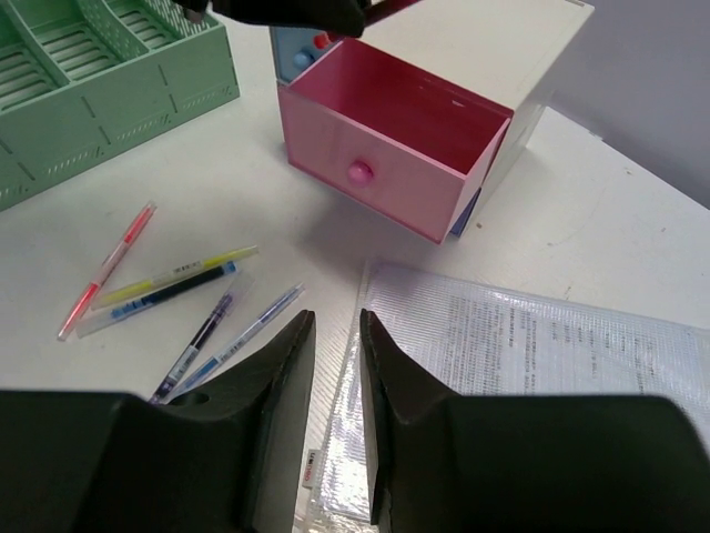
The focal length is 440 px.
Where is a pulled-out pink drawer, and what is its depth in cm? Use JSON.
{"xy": [383, 150], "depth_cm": 29.3}
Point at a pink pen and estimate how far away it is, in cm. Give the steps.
Location: (137, 227)
Endpoints: (58, 339), (153, 202)
Size in the image = sqrt((153 - 58)^2 + (339 - 202)^2) = 167 px
Real size: about 15.4 cm
Distance from the camera = focal length * real size / size in the image = 440 * 15.4 / 167 = 40.6 cm
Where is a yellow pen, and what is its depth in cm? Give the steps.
Location: (137, 289)
Endpoints: (92, 305), (256, 246)
Size in the image = sqrt((256 - 92)^2 + (305 - 246)^2) = 174 px
Real size: about 15.3 cm
Distance from the camera = focal length * real size / size in the image = 440 * 15.3 / 174 = 38.7 cm
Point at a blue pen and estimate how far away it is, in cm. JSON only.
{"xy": [215, 361], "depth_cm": 35.9}
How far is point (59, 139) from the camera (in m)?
0.421
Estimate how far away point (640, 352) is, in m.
0.382
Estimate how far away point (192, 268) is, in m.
0.400
